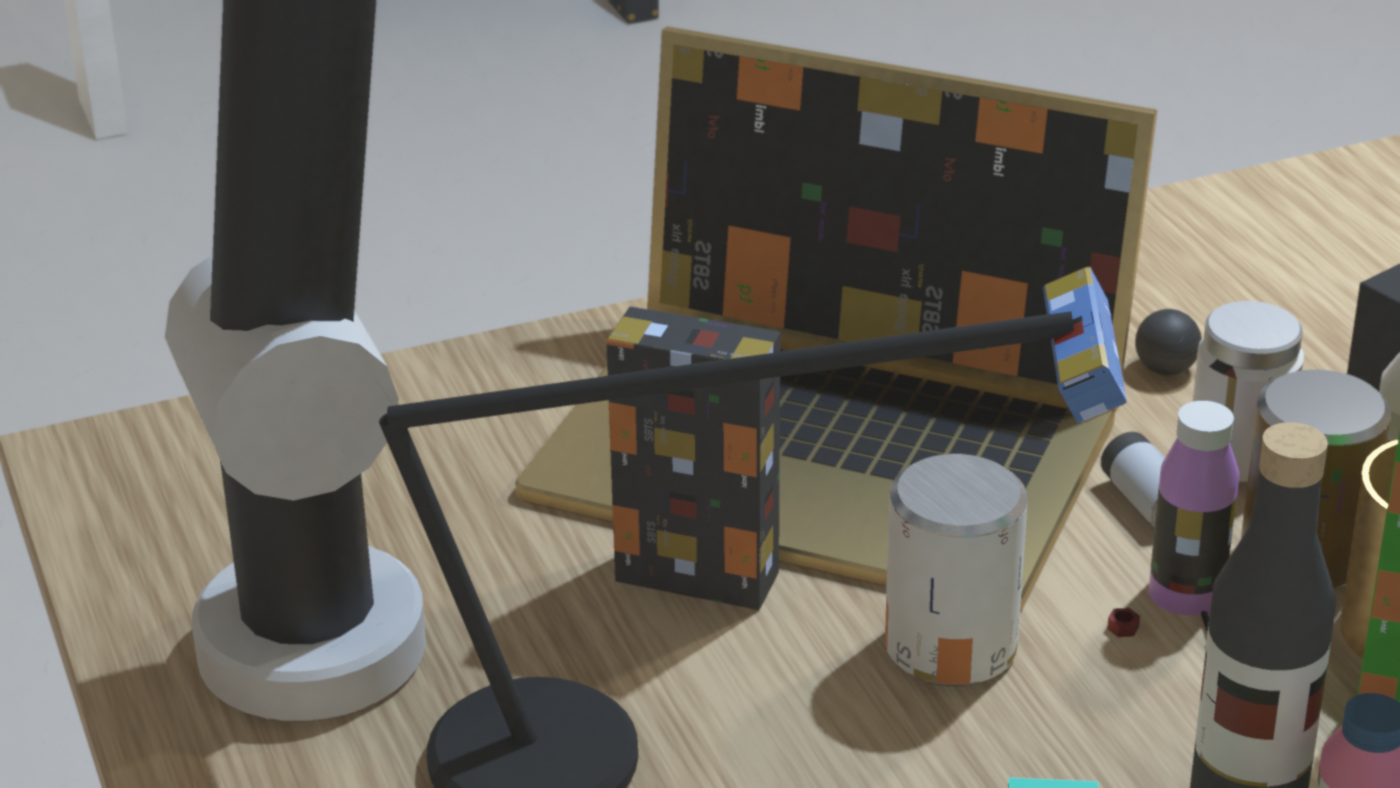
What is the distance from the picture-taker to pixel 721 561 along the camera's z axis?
1545 mm

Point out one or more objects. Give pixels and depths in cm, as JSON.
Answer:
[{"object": "bottle", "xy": [1269, 630], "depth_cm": 131.5}, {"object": "can", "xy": [954, 569], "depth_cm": 144.9}]

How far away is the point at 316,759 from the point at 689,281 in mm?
469

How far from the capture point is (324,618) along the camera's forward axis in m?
1.47

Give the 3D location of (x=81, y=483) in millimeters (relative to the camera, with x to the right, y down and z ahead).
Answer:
(-380, 55, 1669)

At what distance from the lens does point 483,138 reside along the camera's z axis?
3.77 m

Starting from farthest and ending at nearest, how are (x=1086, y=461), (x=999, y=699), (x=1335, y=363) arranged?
(x=1335, y=363), (x=1086, y=461), (x=999, y=699)

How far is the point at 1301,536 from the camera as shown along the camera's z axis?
4.268 ft

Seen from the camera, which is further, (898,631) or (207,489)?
(207,489)

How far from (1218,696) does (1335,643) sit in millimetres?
198

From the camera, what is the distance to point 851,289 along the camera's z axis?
174.1cm

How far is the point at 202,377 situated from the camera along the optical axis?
138.3cm

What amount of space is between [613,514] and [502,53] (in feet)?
8.26

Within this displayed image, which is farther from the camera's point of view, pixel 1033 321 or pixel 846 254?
pixel 846 254

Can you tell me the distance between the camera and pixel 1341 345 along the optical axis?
1782 mm

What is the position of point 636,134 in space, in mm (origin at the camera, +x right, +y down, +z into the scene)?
(-88, -361, 3780)

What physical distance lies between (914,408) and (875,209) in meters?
0.13

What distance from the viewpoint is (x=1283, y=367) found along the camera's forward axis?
5.283 feet
